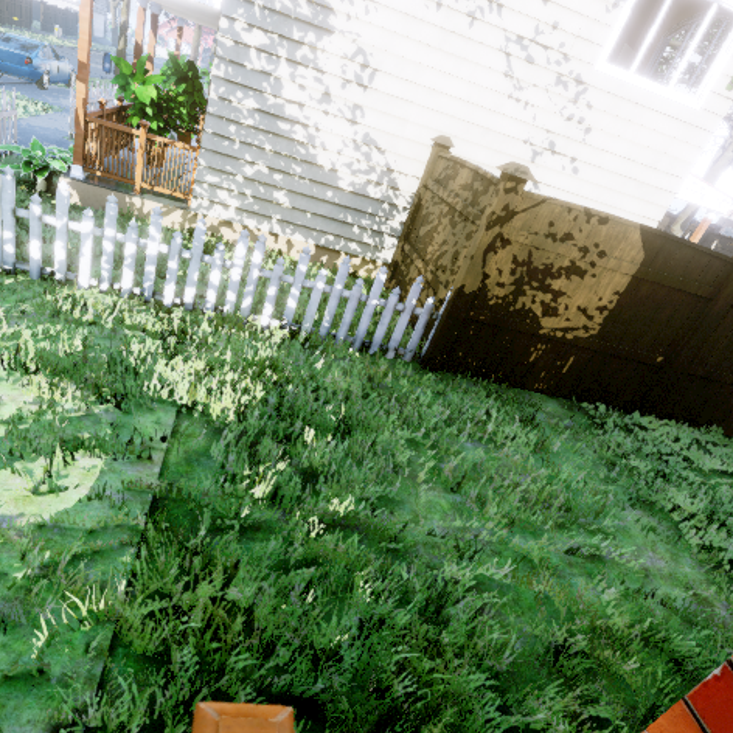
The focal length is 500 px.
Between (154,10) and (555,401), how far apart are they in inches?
432

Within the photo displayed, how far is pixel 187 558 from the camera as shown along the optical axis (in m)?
2.80

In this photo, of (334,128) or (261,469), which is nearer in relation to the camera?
(261,469)

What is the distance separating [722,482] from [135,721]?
6.84 m

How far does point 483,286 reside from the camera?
6.07 metres

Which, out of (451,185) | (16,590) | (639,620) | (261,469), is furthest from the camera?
(451,185)

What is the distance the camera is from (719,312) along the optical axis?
6.73 meters

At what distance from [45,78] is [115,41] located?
46.5 meters

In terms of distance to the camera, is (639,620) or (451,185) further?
(451,185)

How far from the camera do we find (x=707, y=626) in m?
4.10

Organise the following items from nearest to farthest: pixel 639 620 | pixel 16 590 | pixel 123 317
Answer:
pixel 16 590, pixel 639 620, pixel 123 317

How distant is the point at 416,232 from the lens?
8066 mm

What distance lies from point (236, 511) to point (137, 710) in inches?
55.5

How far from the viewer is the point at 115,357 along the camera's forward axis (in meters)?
4.43

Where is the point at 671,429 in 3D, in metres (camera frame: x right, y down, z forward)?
(4.30, 0.90, 7.47)

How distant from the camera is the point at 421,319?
6.24 meters

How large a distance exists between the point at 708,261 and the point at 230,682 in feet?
22.5

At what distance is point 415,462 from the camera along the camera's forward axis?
4657 millimetres

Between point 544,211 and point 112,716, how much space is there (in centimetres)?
576

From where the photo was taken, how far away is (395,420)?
16.1ft

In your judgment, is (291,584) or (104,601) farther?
(291,584)

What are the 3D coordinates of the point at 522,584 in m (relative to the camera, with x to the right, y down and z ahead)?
(1.14, 1.61, 3.78)

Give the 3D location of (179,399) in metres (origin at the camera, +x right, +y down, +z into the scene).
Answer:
(-1.62, 0.29, 4.15)
